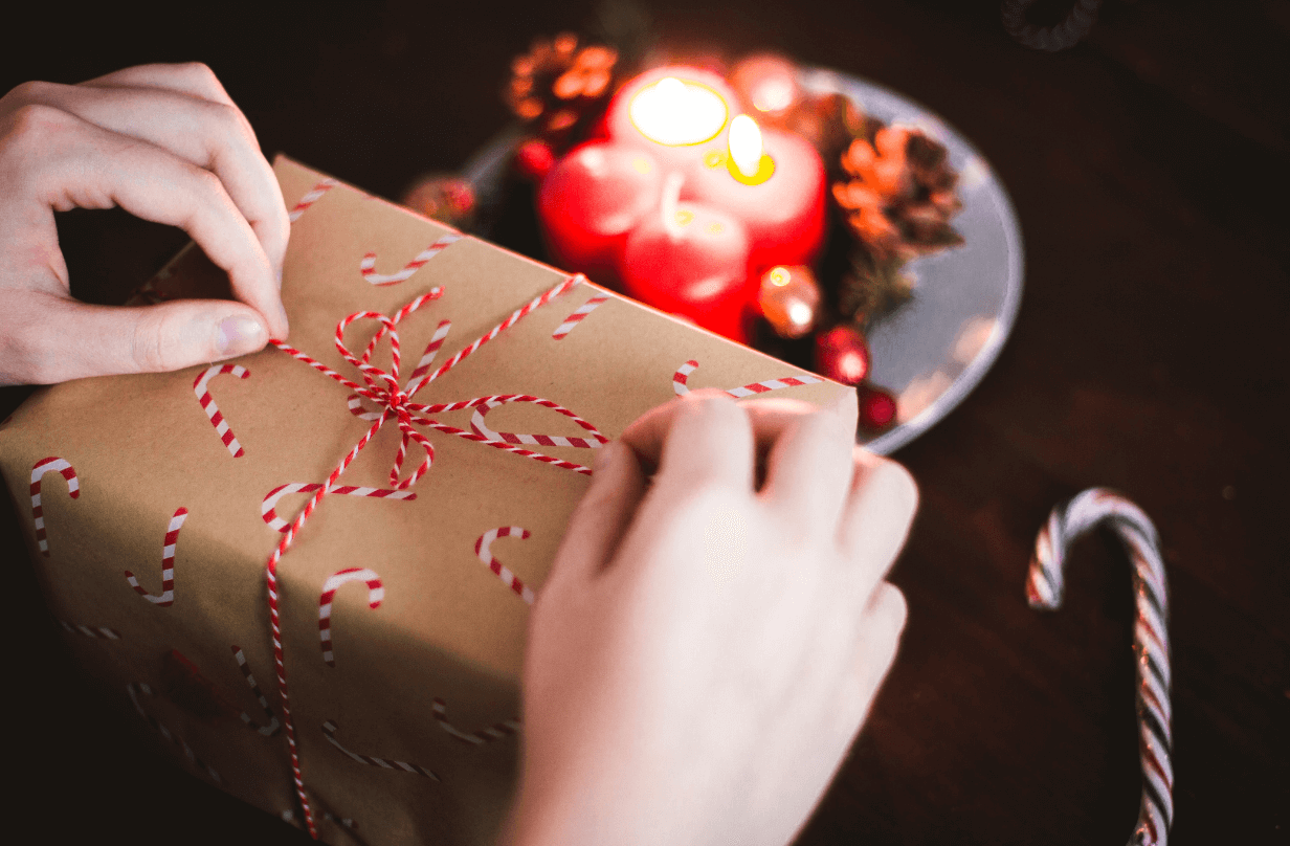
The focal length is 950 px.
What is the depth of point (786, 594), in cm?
19.4
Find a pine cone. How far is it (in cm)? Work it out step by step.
Pixel: (899, 194)
Edge pixels: (874, 133), (922, 254)
Size in the image = √((922 − 874)² + (254 − 133)²) = 130 px
True size ≈ 5.3 cm
Distance from the camera = focal length × true size / size in the image = 950 × 5.3 / 130 = 38.7 cm
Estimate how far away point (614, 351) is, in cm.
27.2
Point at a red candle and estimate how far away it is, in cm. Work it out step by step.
Pixel: (690, 265)
Edge pixels: (650, 215), (747, 339)
Size in the image = √((747 − 650)² + (339 − 215)²) = 157 px
True size ≈ 5.9 cm
Distance from the camera = focal length × true size / size in the image = 950 × 5.9 / 157 = 35.7 cm
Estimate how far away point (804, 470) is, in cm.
20.3
